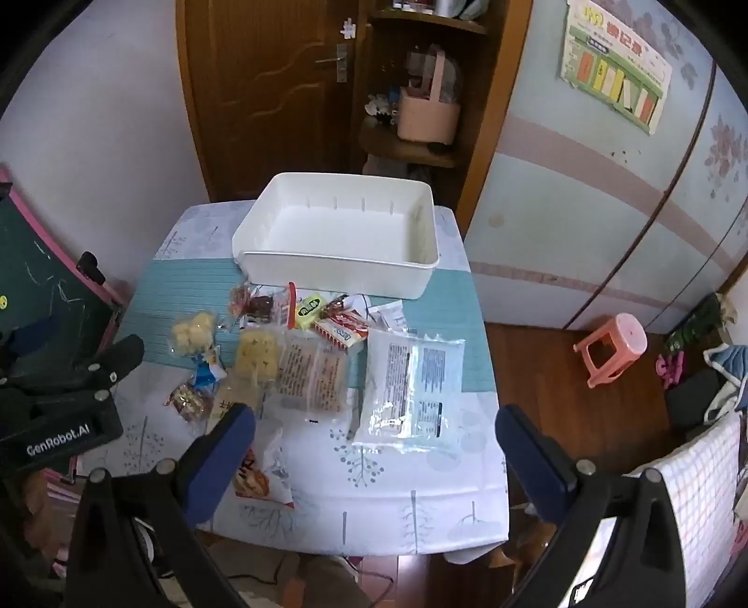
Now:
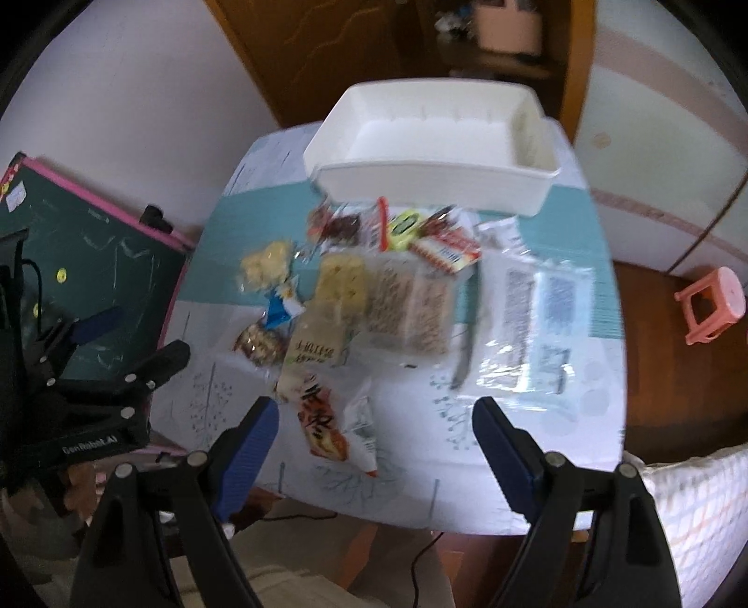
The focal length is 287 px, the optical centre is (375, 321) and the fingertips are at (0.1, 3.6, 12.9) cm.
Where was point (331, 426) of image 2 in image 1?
[254, 467]
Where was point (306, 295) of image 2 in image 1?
[228, 363]
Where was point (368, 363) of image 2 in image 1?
[280, 418]
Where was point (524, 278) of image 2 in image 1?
[403, 351]
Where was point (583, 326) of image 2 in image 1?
[455, 384]
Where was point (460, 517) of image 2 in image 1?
[370, 541]
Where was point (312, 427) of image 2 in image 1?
[239, 469]
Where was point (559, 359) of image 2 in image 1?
[434, 411]
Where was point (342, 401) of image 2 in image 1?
[261, 446]
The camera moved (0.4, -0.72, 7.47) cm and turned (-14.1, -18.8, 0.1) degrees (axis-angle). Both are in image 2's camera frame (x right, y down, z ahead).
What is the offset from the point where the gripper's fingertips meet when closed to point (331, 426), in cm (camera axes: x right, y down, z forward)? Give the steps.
In image 1: (254, 467)
Lens distortion: too large to triangulate
Depth by eye ≈ 22.9 cm
Right of the camera ≈ -3.7 cm
Down from the camera ≈ 8.8 cm
From the fingertips = (right, down, depth) - fingertips = (-3.7, 8.8, 22.9) - (0.1, 3.6, 12.9) = (-3.8, 5.2, 10.0) cm
Between the fingers? no
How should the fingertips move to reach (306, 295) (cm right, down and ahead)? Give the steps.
In image 1: (228, 363)
Lens distortion: too large to triangulate
Depth by eye ≈ 34.4 cm
Right of the camera ≈ -8.4 cm
Down from the camera ≈ -3.2 cm
From the fingertips = (right, down, depth) - fingertips = (-8.4, -3.2, 34.4) - (0.1, 3.6, 12.9) = (-8.5, -6.8, 21.5) cm
Between the fingers? no
